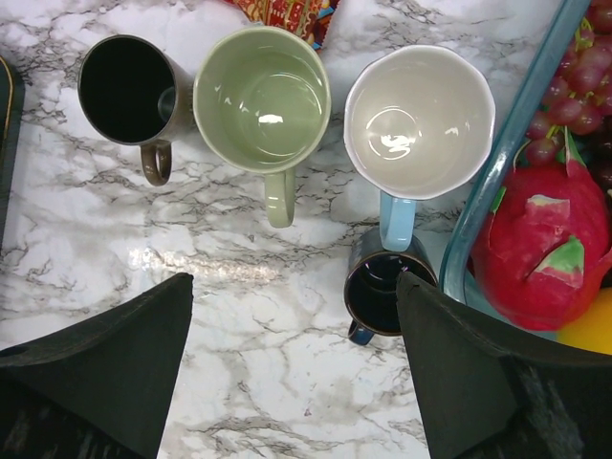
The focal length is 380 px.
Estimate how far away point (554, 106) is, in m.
0.24
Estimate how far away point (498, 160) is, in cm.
23.0
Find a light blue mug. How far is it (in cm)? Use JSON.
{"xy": [419, 114], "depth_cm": 27.8}
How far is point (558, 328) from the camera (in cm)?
26.5
